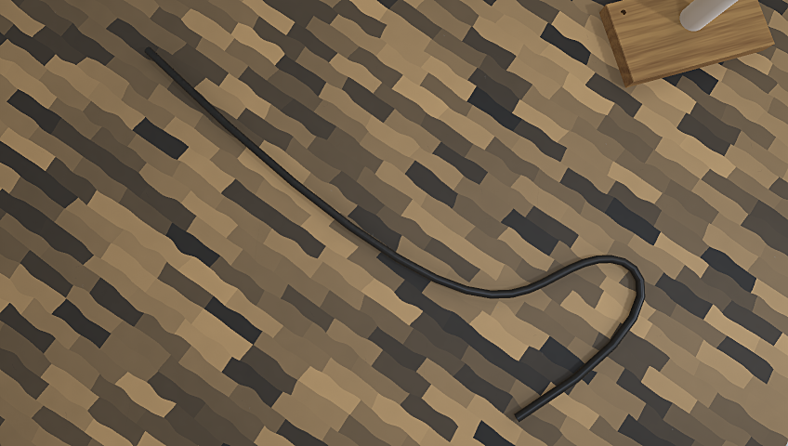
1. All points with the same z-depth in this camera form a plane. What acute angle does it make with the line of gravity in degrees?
84
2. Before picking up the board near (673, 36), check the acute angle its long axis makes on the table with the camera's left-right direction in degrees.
16
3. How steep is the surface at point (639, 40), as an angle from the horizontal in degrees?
0
